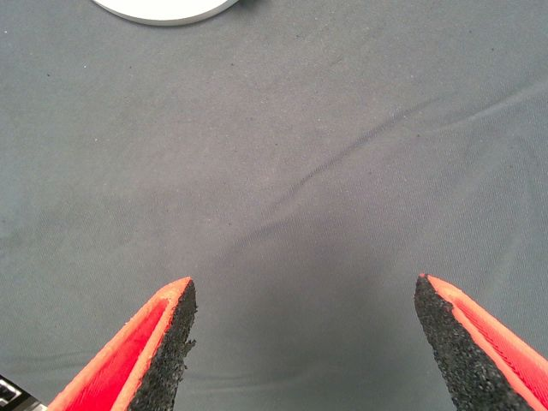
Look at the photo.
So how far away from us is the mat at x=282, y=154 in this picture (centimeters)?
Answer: 19 centimeters
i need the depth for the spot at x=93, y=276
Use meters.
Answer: 0.20 meters
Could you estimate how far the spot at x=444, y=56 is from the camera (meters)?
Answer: 0.19 meters
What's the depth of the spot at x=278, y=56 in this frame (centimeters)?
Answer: 19 centimeters
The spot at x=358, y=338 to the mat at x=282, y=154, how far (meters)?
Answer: 0.12 meters
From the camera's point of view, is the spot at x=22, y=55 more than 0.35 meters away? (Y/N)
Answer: N
